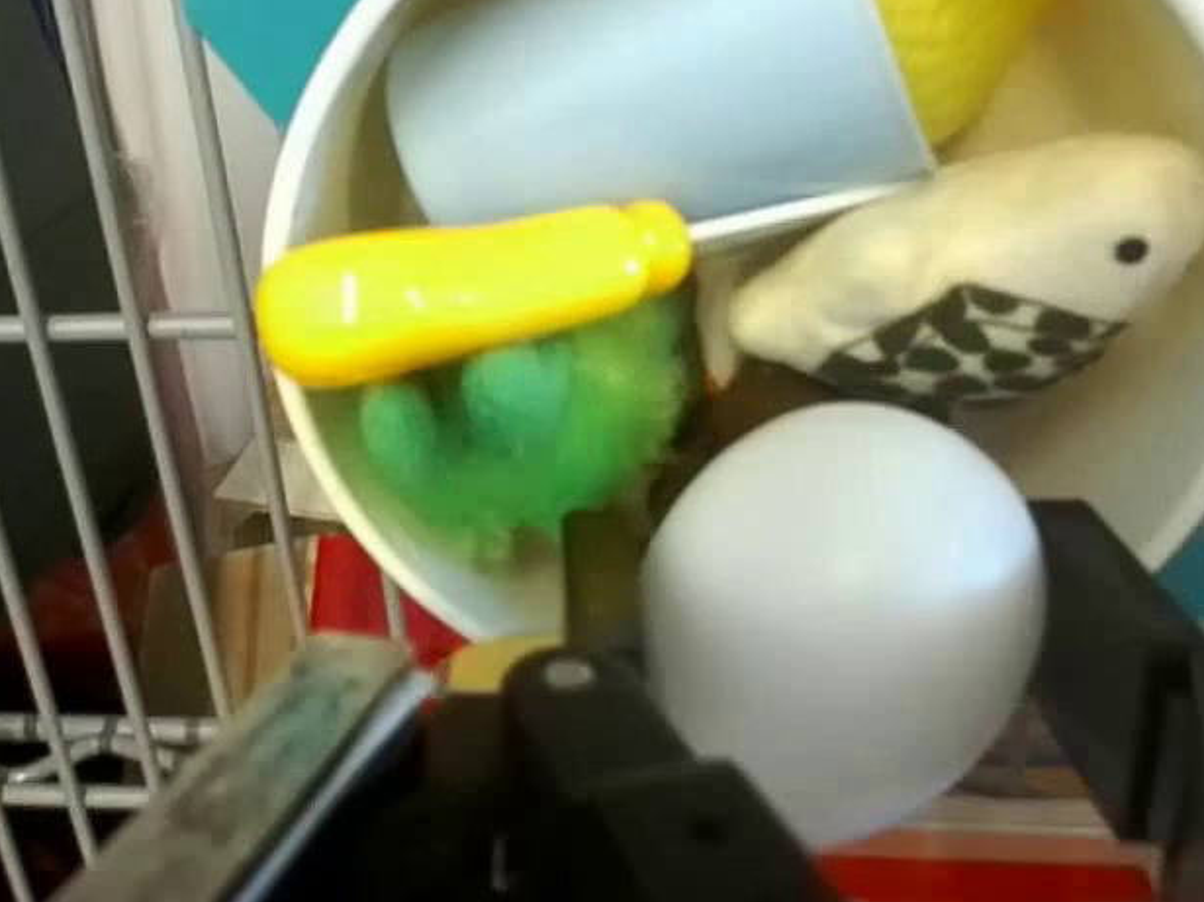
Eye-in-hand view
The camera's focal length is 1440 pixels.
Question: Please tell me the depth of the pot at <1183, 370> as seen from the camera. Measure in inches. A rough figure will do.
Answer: 7

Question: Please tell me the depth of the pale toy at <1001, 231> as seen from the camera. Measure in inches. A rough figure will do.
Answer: 7

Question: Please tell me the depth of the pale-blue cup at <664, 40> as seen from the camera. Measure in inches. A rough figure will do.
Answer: 7

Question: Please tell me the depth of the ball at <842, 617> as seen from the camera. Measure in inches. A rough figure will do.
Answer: 6

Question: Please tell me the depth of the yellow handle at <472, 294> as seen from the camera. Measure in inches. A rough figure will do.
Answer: 7

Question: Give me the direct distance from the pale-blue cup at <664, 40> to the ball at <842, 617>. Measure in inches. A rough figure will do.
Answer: 3

